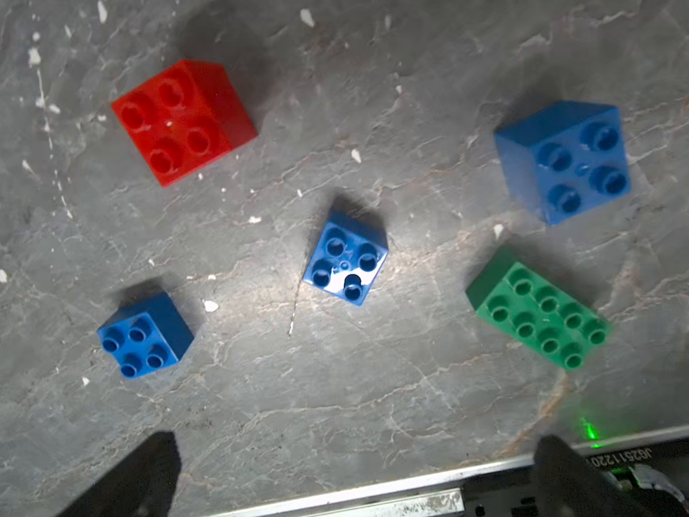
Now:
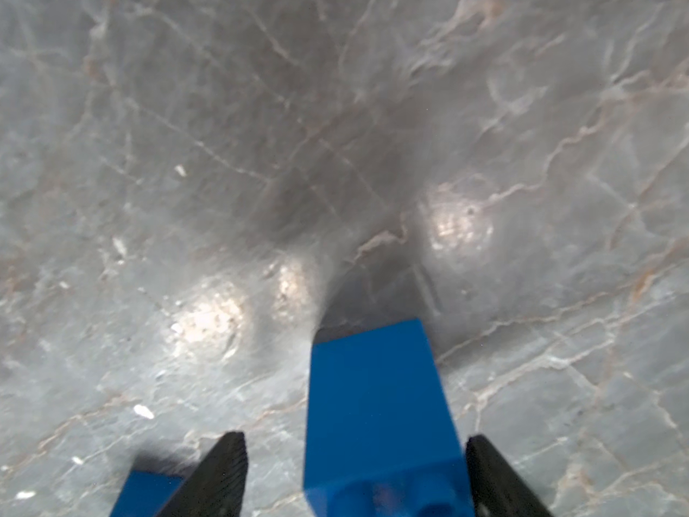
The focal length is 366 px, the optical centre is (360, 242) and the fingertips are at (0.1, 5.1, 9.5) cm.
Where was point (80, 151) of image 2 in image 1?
out of view
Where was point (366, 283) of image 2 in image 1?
[520, 71]
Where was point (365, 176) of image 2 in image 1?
out of view
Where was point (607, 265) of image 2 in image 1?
[669, 81]
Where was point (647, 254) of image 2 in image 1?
out of view
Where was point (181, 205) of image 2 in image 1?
out of view
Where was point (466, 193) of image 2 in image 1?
[591, 13]
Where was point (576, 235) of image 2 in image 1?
[652, 54]
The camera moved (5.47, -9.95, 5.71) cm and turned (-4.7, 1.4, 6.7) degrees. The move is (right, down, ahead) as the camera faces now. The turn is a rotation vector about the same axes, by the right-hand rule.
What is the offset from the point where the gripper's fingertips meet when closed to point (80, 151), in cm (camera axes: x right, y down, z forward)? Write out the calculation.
In image 1: out of view, so can't triangulate
Depth by eye: about 7.8 cm
Right of the camera = (x - centre x) * depth / focal length = (80 - 360) * 7.8 / 366 = -6.0 cm
Down from the camera = (y - centre y) * depth / focal length = (151 - 242) * 7.8 / 366 = -1.9 cm
From the fingertips = (right, down, depth) - fingertips = (-6.0, -1.9, 7.8) - (0.1, 5.1, 9.5) = (-6.1, -7.0, -1.7) cm
Is that point where the fingertips would close? no
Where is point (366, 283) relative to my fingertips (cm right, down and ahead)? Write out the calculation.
In image 1: (520, 71)
Lens distortion: small
Without the rotation = (520, 71) rotated by (4.7, -1.4, -6.7) degrees = (493, 17)
Parallax in y = 17 - 283 = -266 px
Pixels from centre = 17 - 242 = -225 px
Depth = (focal length * move down - pixels from centre * move ahead) / parallax = (366 * (-9.95) - (-225) * 5.71) / (-266) = (-3641.7 - (-1284.75)) / (-266) = -2356.95 / (-266) = 8.9 cm
Right of the camera = (x - centre x) * depth / focal length = (366 - 360) * 8.9 / 366 = 0.1 cm
Down from the camera = (y - centre y) * depth / focal length = (283 - 242) * 8.9 / 366 = 1.0 cm
From the fingertips = (right, down, depth) - fingertips = (0.1, 1.0, 8.9) - (0.1, 5.1, 9.5) = (0.0, -4.1, -0.6) cm
Is that point where the fingertips would close? no
